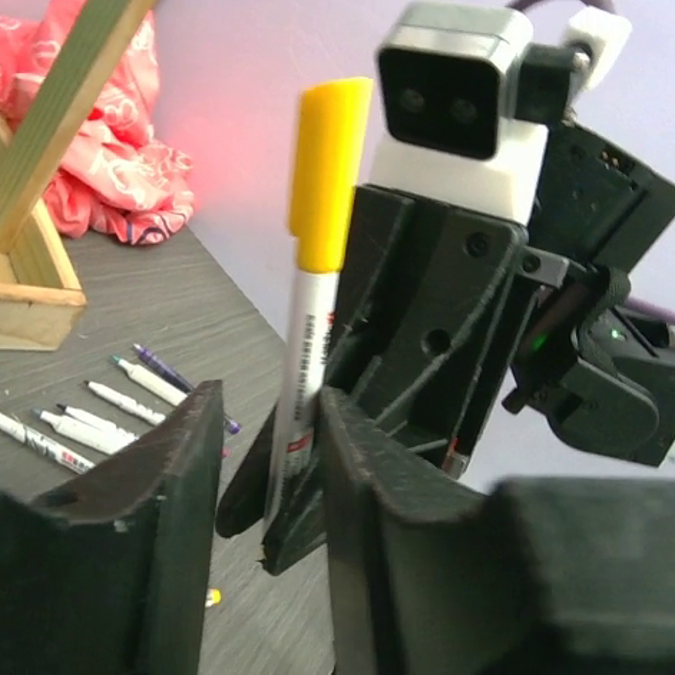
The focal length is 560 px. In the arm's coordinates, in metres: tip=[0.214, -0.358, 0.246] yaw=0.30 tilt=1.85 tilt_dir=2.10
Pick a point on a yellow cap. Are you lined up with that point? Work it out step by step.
Yellow cap: pixel (331, 108)
Spot straight below the gripper: (268, 396)
Error right in the image ~ -0.035 m (measured in the arm's xy plane; from this camera angle, the point appears right of the landing spot)
Error up in the image ~ 0.000 m
Image right, in the arm's axes = (cos(yaw), sin(yaw)) = (cos(0.30), sin(0.30)) = (0.955, 0.296)
Image up, in the arm's axes = (-sin(yaw), cos(yaw)) = (-0.296, 0.955)
Move = error right * image right + error up * image up = -0.035 * (0.955, 0.296) + 0.000 * (-0.296, 0.955) = (-0.033, -0.010) m
New position = tip + move = (0.214, -0.358) + (-0.033, -0.010) = (0.181, -0.368) m
Distance to move = sqrt((-0.033)**2 + (-0.010)**2) = 0.034 m
Lined up (within 0.02 m)? 0.034 >= 0.02, so no
